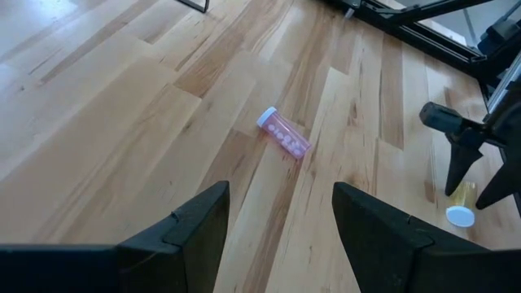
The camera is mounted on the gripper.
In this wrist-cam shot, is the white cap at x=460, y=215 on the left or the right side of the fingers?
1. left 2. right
2. right

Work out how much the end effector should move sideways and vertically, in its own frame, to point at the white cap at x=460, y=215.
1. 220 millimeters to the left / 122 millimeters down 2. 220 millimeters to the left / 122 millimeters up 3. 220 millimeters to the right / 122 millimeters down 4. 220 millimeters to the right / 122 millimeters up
3. 220 millimeters to the right / 122 millimeters down

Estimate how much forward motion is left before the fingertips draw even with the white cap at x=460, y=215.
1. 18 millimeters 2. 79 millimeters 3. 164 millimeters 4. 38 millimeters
3. 164 millimeters

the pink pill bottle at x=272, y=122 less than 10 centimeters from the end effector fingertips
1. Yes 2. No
2. No

